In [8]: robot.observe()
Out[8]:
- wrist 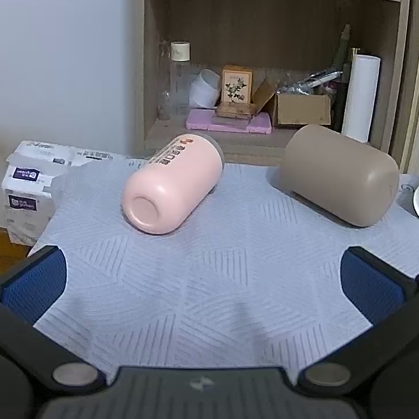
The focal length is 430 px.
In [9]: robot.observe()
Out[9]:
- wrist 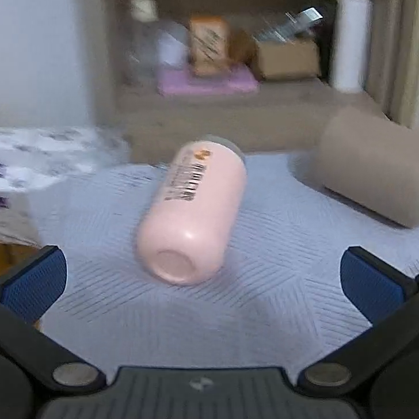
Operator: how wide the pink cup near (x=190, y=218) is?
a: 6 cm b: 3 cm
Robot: a
